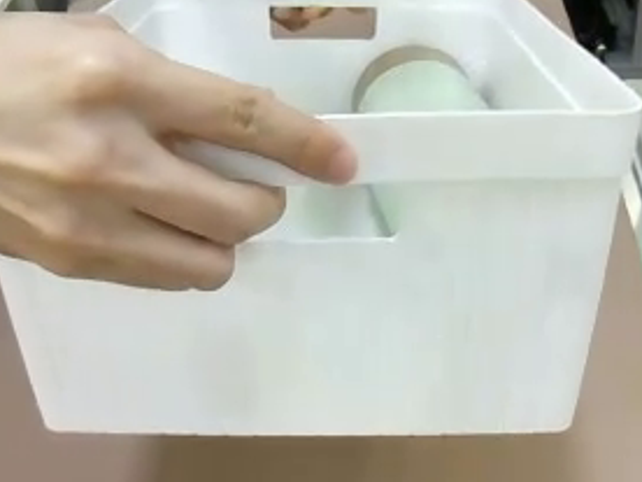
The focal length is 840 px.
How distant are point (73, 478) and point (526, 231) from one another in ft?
1.239

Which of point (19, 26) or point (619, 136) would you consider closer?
point (19, 26)

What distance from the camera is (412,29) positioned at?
20.94 inches

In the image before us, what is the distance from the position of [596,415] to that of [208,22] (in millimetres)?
367

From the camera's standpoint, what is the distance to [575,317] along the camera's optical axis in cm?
33.2

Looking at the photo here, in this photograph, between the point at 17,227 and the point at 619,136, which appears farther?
the point at 619,136

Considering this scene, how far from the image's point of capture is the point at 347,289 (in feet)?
1.058

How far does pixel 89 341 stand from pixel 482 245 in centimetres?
16.4

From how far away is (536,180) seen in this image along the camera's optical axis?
0.295 metres

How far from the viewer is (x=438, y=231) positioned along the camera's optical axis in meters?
0.306

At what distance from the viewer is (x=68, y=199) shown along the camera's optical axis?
0.754 feet

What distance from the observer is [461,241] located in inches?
12.18

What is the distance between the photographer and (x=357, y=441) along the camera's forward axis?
551 millimetres

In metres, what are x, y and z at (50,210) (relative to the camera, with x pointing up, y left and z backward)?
(0.009, 0.077, -0.231)

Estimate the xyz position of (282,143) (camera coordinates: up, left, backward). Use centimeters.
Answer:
(2.9, 1.1, -25.0)

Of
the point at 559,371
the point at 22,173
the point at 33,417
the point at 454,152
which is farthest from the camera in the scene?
the point at 33,417

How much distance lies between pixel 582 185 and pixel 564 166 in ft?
0.048

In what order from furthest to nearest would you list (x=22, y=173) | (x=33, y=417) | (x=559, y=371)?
(x=33, y=417) → (x=559, y=371) → (x=22, y=173)

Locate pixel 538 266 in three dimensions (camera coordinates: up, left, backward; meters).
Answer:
(-0.009, -0.084, -0.317)

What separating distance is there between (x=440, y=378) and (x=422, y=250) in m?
0.067

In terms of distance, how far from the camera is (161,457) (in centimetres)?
55.1

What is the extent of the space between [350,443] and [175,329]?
0.817 feet
